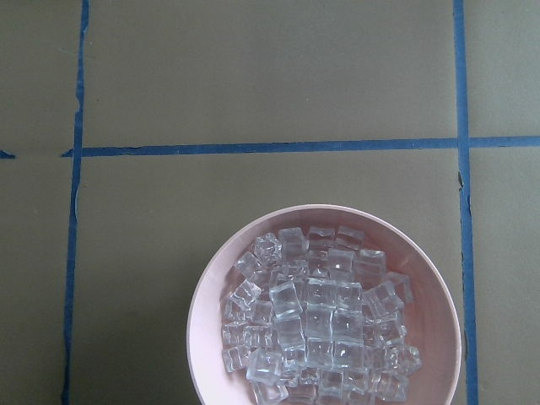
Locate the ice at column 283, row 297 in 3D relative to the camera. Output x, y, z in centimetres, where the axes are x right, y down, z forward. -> 1.1, 8.3, 33.7
